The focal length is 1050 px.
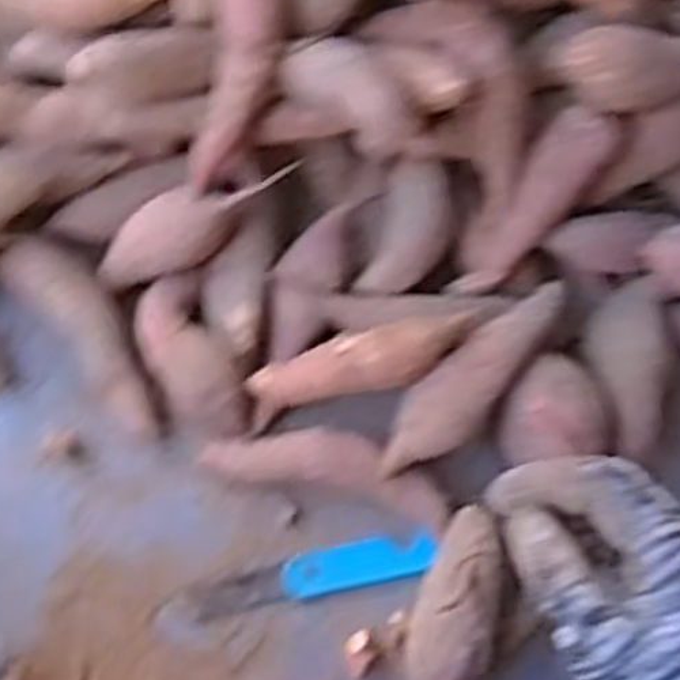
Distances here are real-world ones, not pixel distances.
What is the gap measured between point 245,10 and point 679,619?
1.065ft

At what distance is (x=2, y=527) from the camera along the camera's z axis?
0.543m

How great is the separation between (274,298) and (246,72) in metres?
0.123

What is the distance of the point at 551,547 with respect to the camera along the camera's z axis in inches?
17.12

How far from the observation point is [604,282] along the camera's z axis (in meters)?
0.615

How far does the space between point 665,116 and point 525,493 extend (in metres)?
0.236

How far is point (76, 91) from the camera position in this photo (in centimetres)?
53.3

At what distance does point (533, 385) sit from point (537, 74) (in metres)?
0.158

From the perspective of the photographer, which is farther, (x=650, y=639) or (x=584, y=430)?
(x=584, y=430)

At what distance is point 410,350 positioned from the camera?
21.12 inches

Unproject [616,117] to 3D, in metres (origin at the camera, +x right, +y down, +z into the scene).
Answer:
(0.143, -0.117, 0.561)

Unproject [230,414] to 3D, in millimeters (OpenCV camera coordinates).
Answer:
(-58, 37, 560)

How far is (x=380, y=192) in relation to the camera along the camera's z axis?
0.610 meters

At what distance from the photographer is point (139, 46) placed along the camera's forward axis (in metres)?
0.527

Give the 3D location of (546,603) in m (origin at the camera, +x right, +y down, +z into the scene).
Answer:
(0.075, 0.096, 0.431)

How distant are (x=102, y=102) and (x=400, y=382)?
212 mm

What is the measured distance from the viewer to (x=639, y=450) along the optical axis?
0.576 meters

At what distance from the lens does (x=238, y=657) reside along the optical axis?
0.543m

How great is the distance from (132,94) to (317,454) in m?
0.209

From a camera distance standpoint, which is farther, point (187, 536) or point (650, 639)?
point (187, 536)

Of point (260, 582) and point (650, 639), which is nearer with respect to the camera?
point (650, 639)
